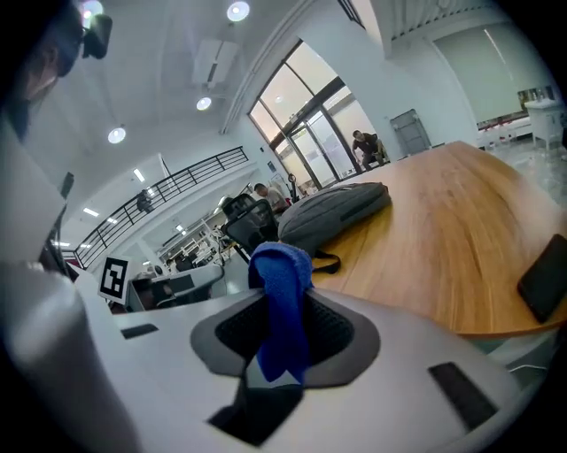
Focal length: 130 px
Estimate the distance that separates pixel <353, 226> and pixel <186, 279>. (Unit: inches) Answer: roughly 18.8 inches
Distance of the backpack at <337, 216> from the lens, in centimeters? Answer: roughly 38.4 centimeters
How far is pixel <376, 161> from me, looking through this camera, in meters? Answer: roughly 2.711 meters
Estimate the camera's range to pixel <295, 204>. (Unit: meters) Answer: roughly 0.538 meters
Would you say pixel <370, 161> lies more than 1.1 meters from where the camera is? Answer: yes
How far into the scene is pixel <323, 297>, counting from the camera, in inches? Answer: roughly 3.2 inches
